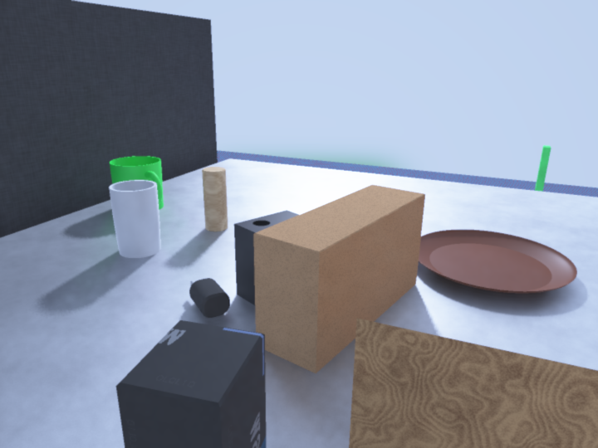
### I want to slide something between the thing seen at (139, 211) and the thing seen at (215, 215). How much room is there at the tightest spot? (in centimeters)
7.3 centimeters

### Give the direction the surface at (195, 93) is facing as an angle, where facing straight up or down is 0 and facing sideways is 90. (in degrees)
90 degrees

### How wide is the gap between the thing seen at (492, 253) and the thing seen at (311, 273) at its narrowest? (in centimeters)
1.8 centimeters

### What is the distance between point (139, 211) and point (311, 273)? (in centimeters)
28.4 centimeters

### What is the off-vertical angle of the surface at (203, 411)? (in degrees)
0 degrees

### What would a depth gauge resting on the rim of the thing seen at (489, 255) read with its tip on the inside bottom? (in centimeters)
1.1 centimeters

